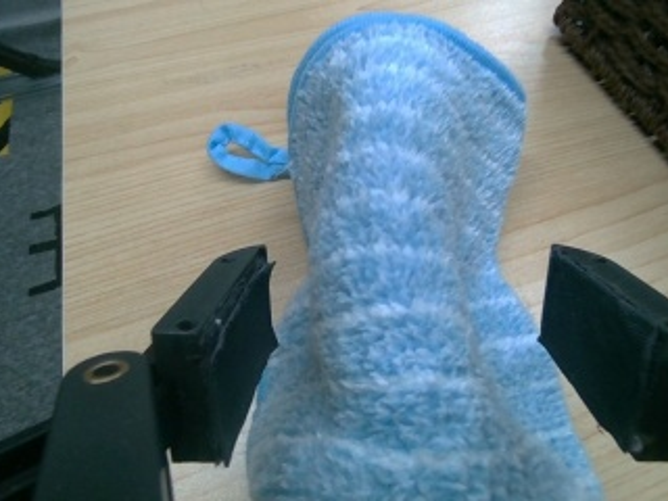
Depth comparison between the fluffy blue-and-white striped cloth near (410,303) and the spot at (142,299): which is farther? the spot at (142,299)
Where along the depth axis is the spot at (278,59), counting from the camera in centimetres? 23.4 cm
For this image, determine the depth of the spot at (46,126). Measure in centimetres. 107.8 cm
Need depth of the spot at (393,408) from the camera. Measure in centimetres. 7.1 cm
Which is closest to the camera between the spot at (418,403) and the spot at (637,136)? the spot at (418,403)
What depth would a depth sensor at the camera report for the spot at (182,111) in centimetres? 22.0 cm
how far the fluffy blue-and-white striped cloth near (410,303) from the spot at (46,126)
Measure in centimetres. 123.9 cm
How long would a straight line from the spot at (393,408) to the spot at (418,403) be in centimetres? 0.4 cm
